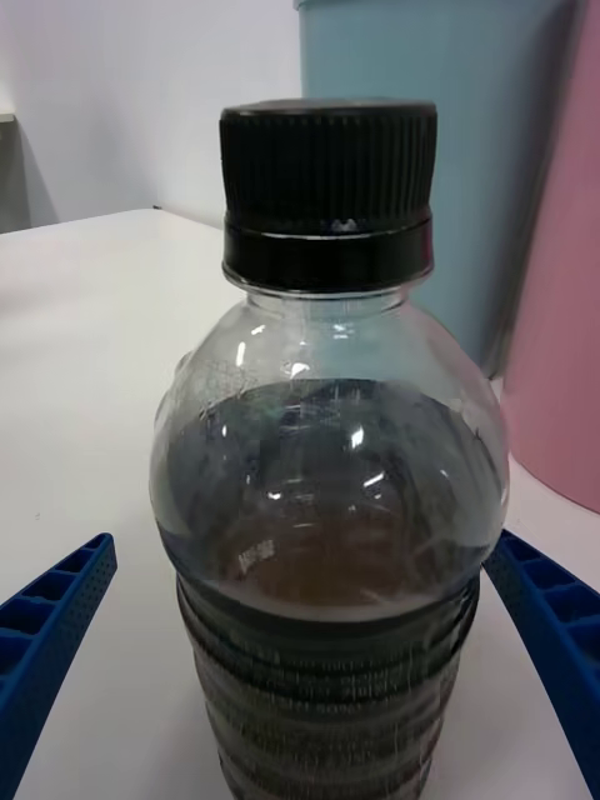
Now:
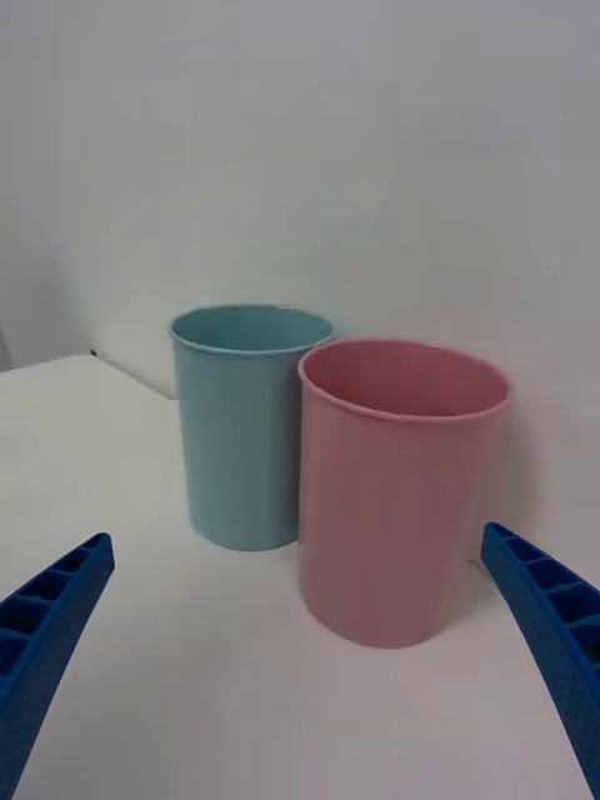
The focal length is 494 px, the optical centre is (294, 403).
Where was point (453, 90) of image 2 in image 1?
out of view
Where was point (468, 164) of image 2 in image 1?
out of view
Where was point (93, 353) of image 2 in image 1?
[155, 207]
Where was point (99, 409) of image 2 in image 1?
[170, 254]
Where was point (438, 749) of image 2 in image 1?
out of view
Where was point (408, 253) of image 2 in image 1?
out of view
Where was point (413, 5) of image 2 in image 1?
out of view
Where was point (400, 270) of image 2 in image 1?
out of view
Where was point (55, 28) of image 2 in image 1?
out of view
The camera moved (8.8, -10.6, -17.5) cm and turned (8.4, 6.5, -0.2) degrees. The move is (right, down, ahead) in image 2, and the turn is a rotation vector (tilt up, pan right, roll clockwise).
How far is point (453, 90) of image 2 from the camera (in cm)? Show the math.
Same point in image 1: out of view, so can't triangulate
Depth ≈ 38.3 cm
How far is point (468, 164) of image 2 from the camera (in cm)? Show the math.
Same point in image 1: out of view, so can't triangulate
Depth ≈ 39.2 cm
